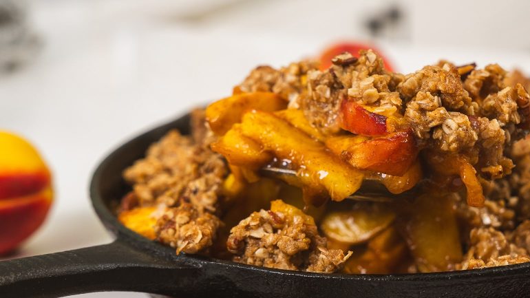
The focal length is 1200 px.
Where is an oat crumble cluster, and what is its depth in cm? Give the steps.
Pixel: (413, 101)
Endpoints: (250, 73), (529, 124)
Size in pixels = √((529 - 250)² + (124 - 73)²) = 284 px
Actual size ≈ 11.2 cm
Depth = focal length · actual size / size in pixels = 1200 · 11.2 / 284 = 47.3 cm
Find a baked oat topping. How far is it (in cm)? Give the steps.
Pixel: (283, 241)
Endpoints: (230, 230), (349, 255)
Size in pixels = √((349 - 230)² + (255 - 230)²) = 122 px
Actual size ≈ 4.8 cm
Depth = focal length · actual size / size in pixels = 1200 · 4.8 / 122 = 47.2 cm
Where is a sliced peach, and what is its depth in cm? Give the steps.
Pixel: (302, 153)
Endpoints: (244, 115), (356, 190)
Size in pixels = √((356 - 244)² + (190 - 115)²) = 135 px
Actual size ≈ 5.3 cm
Depth = focal length · actual size / size in pixels = 1200 · 5.3 / 135 = 47.1 cm
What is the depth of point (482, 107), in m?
0.481
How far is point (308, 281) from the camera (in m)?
0.455
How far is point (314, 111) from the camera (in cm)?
48.8
